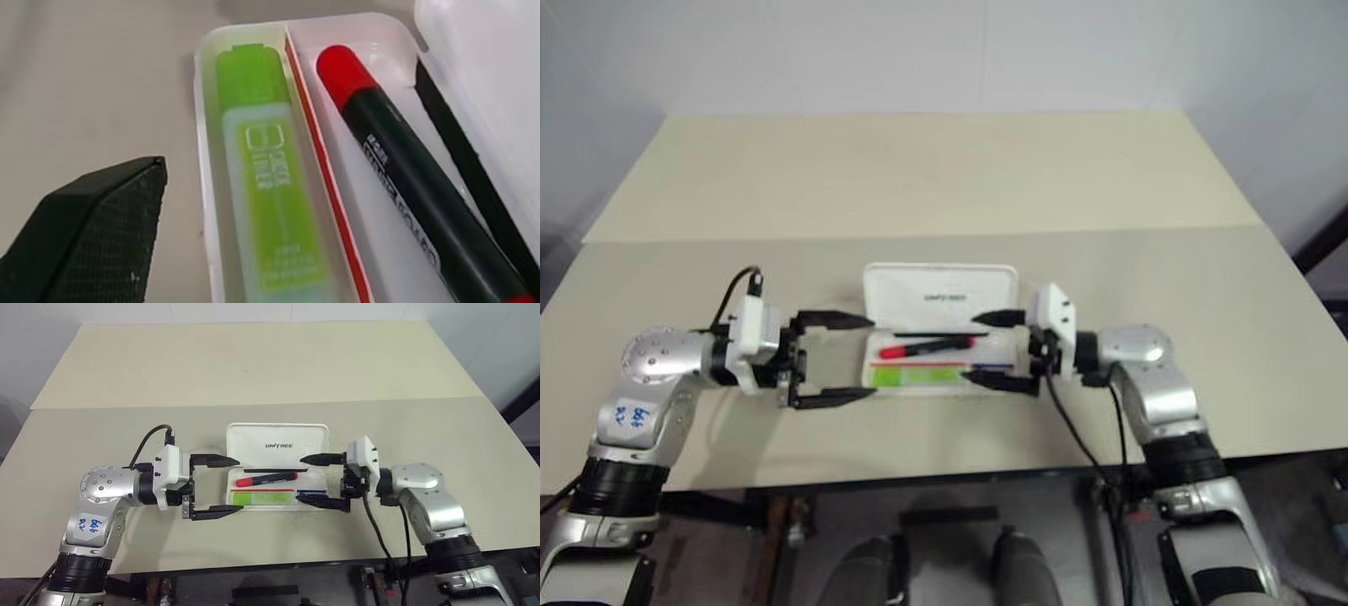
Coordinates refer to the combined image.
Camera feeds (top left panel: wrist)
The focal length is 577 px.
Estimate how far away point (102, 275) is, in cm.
7.3
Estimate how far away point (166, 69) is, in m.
0.248
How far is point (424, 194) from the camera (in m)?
0.179
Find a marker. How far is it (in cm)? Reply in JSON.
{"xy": [427, 207], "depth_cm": 17.6}
